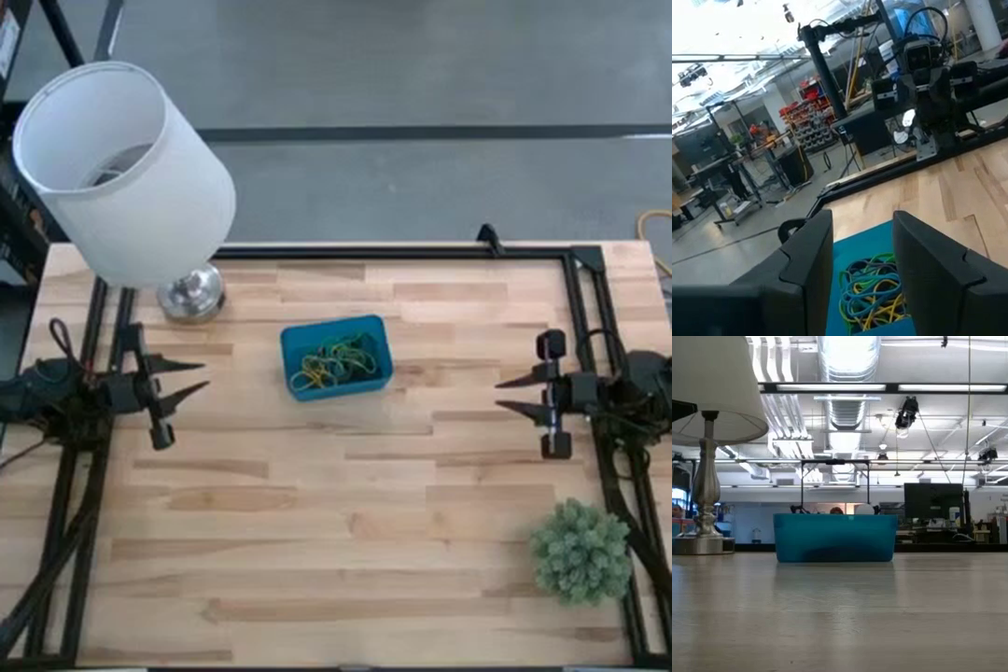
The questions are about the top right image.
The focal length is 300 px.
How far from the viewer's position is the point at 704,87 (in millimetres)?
4301

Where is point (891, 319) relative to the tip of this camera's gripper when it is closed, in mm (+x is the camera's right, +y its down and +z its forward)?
(37, 114, 156)

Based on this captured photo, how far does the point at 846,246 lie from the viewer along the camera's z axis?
0.383 m

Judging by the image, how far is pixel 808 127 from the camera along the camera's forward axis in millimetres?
3908

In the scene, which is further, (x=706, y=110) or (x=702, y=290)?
(x=706, y=110)

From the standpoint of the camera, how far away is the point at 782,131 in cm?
408.1

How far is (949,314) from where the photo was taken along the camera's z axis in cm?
6.4

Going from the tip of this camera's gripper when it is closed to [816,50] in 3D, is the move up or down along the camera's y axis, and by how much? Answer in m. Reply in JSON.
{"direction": "up", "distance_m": 0.411}

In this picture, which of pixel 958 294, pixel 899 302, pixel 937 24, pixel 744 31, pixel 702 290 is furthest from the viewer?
pixel 744 31

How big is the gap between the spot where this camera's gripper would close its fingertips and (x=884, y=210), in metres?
0.382

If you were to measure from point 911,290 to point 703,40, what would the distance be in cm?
460.2

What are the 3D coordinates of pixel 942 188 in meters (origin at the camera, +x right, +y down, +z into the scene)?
(0.154, 0.032, 0.456)

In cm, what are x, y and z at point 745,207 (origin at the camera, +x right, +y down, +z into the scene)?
(-117.9, 49.4, 373.6)

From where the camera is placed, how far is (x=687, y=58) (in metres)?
3.984

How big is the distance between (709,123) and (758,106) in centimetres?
72.6

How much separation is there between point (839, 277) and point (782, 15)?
176.07 inches

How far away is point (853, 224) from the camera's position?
49.4 cm

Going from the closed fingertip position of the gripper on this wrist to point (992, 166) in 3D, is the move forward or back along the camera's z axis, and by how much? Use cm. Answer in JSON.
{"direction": "forward", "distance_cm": 33.3}

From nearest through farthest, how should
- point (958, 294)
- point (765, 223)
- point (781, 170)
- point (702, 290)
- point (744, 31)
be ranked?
point (702, 290), point (958, 294), point (765, 223), point (781, 170), point (744, 31)

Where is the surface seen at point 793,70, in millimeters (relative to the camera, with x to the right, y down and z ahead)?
(-675, -1419, 4403)

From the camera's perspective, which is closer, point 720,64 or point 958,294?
point 958,294

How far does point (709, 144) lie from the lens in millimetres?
4213

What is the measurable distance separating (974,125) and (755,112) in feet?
13.327

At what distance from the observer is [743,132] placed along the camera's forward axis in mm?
4261

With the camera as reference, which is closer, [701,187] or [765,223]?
[765,223]

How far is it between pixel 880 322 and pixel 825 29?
3.139 feet

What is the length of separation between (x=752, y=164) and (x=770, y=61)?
1.545 metres
